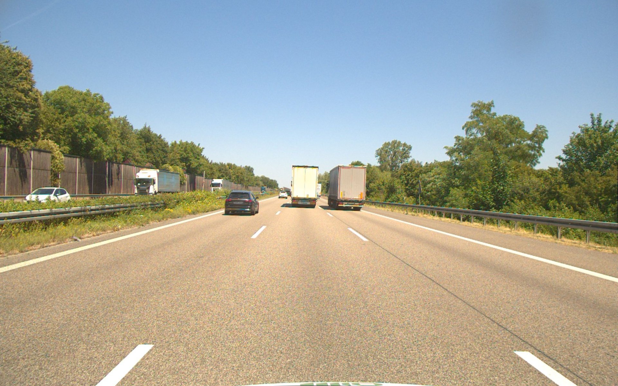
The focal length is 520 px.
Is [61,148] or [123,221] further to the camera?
[61,148]

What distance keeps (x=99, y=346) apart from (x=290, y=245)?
32.6ft

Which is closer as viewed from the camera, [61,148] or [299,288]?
[299,288]

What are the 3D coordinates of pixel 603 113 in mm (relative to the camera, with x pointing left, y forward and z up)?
(-16107, 28940, 4077)

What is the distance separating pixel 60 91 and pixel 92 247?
206 ft

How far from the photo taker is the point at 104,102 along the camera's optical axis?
7002cm

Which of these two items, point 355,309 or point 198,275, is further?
point 198,275

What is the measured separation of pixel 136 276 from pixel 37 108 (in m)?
51.6

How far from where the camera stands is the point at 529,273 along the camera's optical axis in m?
10.3

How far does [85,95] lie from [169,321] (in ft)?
233

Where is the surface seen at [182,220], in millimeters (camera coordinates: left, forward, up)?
(6684, 26336, -1459)

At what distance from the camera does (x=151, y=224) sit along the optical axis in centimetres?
2291

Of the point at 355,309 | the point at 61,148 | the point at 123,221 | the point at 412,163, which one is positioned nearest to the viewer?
the point at 355,309

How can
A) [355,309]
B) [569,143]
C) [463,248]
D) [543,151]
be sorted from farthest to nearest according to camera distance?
[543,151]
[569,143]
[463,248]
[355,309]

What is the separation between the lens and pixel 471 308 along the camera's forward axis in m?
7.03

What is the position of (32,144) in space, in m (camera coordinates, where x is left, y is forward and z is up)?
(29.62, 54.73, 4.55)

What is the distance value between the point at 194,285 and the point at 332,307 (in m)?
2.63

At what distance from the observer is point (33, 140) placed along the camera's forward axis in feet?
186

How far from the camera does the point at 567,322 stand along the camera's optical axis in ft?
20.7

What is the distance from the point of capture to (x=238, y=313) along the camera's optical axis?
656 cm

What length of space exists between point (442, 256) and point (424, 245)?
2542 millimetres

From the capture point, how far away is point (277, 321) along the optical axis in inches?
242

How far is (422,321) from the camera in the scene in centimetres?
628
